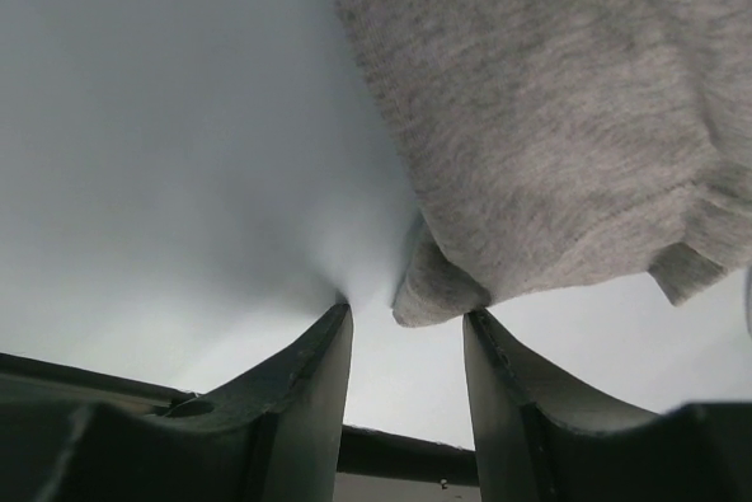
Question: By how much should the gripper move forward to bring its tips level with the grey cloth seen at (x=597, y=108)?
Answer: 13mm

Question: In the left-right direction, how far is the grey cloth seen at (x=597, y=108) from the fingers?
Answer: 45mm to the right

